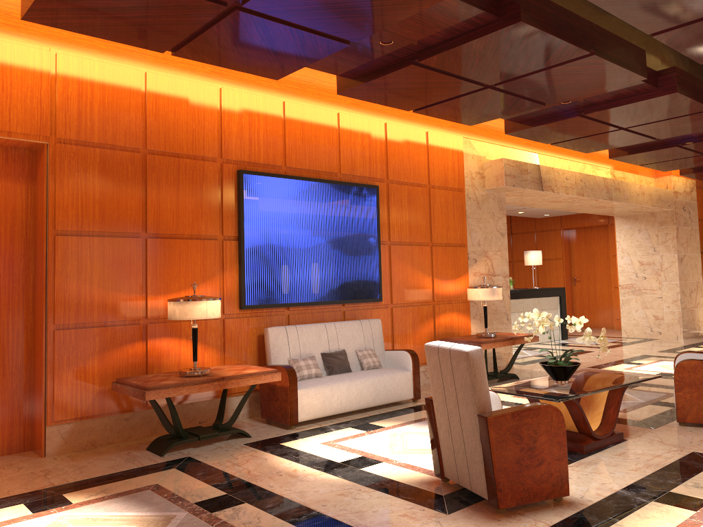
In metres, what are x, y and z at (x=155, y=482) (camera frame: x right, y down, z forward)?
(-1.38, 1.72, 4.29)

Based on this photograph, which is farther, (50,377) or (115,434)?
(115,434)

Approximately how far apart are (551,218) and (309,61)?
42.3ft

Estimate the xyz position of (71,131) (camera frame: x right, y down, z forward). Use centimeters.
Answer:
(-245, -94, 532)

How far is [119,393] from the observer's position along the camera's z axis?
213 inches

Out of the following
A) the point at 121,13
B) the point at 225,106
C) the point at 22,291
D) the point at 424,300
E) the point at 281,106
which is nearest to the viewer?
the point at 121,13

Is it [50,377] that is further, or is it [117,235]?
[117,235]

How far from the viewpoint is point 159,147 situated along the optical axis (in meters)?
5.84

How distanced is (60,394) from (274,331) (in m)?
2.04

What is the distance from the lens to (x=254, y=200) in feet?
21.1

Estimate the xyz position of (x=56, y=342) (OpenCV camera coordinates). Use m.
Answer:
(-2.48, 0.87, 5.11)

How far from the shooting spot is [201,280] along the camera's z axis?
6025mm

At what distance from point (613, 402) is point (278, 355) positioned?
3.15m

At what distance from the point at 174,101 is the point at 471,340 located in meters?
4.50

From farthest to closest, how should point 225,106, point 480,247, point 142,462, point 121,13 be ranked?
point 480,247 → point 225,106 → point 142,462 → point 121,13

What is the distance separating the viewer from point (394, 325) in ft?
25.4

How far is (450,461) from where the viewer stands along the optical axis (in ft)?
13.0

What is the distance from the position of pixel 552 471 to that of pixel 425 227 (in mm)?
4873

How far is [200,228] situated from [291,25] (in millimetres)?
2379

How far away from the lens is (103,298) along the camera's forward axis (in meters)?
5.39

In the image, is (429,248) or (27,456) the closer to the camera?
(27,456)

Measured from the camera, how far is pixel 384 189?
25.6 feet

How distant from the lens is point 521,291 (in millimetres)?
12327
